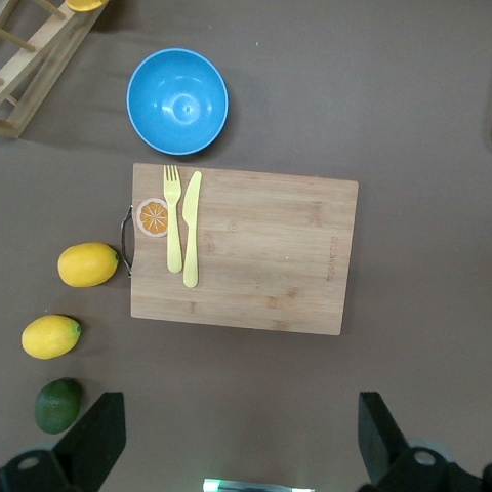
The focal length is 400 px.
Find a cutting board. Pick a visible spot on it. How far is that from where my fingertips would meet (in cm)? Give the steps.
Where the fingertips would meet: at (242, 400), depth ≈ 16.4 cm
Cutting board: at (265, 252), depth ≈ 59.6 cm
Ahead = object depth - fingertip depth = 59.6 - 16.4 = 43.2 cm
Right of the fingertips ≈ 0.8 cm
Down from the fingertips ≈ -5.9 cm
Distance = √(ahead² + right² + down²) = √(43.2² + 0.8² + (-5.9)²) = 43.6 cm
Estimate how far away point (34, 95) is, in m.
0.555
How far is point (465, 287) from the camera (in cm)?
61.4
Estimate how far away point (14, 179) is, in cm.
59.4
